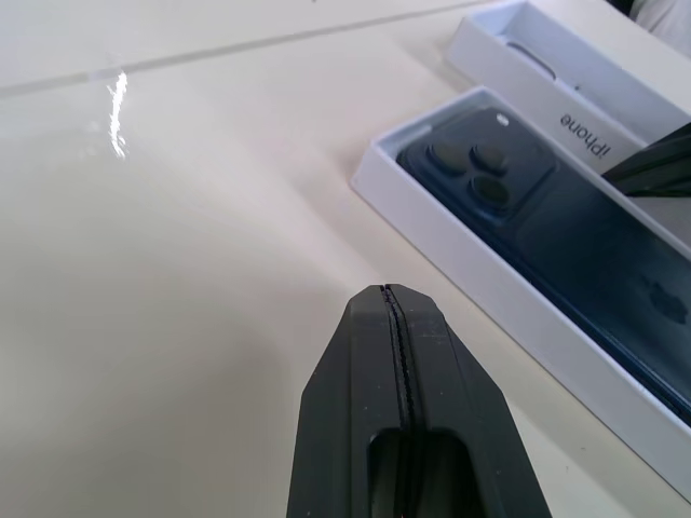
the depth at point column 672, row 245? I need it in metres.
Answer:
Maybe 0.160m.
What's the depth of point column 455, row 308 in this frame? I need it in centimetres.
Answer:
About 14.2cm.
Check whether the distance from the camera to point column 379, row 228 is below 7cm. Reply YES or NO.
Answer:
NO.
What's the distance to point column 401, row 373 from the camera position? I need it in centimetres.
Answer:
Roughly 6.4cm from the viewpoint.
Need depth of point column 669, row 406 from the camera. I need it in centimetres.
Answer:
Depth: 11.8cm.
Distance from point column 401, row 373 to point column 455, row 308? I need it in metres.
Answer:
Best guess: 0.083m.
